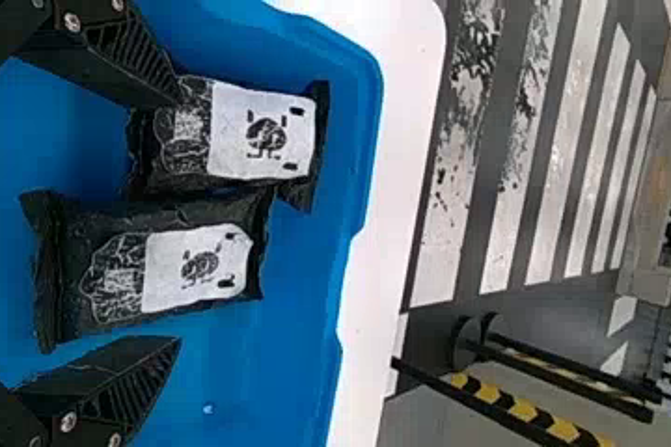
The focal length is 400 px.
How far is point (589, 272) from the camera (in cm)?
422.7
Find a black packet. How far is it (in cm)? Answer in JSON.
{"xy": [136, 257], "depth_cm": 21.0}
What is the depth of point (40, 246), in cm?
19.5
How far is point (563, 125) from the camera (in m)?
2.896
